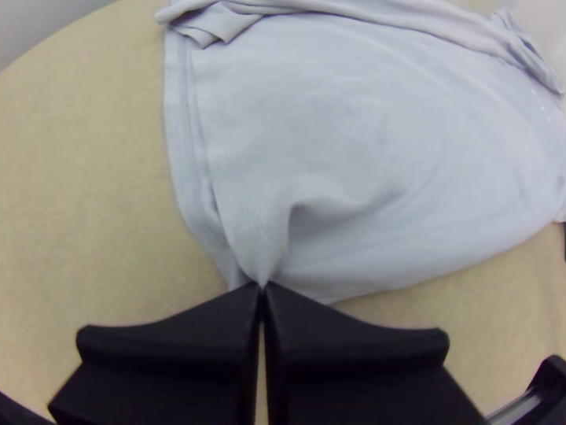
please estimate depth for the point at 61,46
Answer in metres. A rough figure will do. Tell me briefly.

0.19 meters from the camera.

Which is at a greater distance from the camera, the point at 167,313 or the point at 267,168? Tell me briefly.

I'd go with the point at 267,168.

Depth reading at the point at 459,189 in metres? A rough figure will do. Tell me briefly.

The camera is 0.18 meters from the point at 459,189.

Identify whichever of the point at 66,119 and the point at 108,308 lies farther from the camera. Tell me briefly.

It's the point at 66,119.

